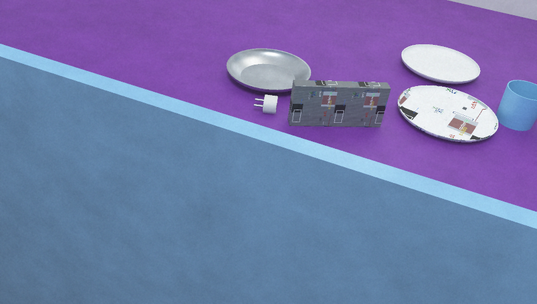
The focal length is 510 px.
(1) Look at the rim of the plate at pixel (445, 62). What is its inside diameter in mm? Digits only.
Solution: 161
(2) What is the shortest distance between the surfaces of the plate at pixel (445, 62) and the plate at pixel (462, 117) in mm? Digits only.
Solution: 24
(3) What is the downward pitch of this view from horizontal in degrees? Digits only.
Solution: 37
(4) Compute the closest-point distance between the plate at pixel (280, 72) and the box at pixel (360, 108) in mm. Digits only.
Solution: 63
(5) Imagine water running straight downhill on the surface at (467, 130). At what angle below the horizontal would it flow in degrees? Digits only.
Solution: 0
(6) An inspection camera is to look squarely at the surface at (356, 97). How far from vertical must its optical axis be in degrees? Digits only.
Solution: 90
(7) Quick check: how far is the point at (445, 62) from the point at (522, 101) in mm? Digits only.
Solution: 250
